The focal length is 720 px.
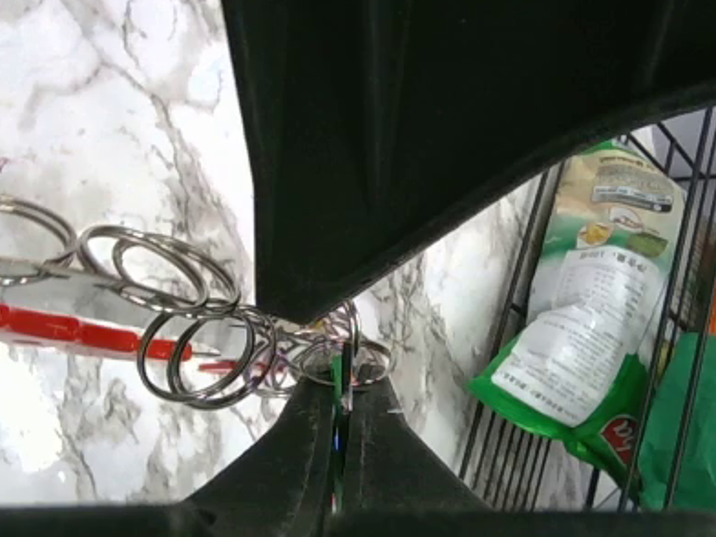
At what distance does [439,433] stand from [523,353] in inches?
3.60

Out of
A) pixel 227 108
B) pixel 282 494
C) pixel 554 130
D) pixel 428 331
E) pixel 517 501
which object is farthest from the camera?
pixel 517 501

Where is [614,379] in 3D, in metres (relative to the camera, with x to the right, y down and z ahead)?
(0.174, 0.075, 0.480)

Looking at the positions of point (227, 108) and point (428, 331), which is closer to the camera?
point (227, 108)

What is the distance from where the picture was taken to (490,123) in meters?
0.107

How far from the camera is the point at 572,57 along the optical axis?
0.097m

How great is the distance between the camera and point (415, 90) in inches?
4.36

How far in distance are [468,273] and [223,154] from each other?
21.6 centimetres

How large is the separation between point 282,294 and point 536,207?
0.466 meters

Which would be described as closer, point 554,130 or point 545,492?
point 554,130

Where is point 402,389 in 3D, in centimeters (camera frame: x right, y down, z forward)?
(3.2, 8.5, 50.2)

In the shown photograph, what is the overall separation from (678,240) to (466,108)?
0.419 metres

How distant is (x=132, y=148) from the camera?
0.382 metres

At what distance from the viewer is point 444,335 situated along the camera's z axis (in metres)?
0.527

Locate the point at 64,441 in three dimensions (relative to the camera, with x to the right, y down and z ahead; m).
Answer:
(-0.146, 0.086, 0.358)

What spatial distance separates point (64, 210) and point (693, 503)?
0.380m

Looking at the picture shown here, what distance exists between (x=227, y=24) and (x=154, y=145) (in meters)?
0.295

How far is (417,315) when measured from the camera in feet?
1.671

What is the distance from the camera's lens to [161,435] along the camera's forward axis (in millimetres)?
390

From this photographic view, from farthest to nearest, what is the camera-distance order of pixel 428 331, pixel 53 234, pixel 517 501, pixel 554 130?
1. pixel 517 501
2. pixel 428 331
3. pixel 53 234
4. pixel 554 130

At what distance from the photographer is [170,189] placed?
396mm

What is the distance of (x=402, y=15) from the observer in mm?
106

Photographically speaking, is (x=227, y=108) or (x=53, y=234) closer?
(x=53, y=234)
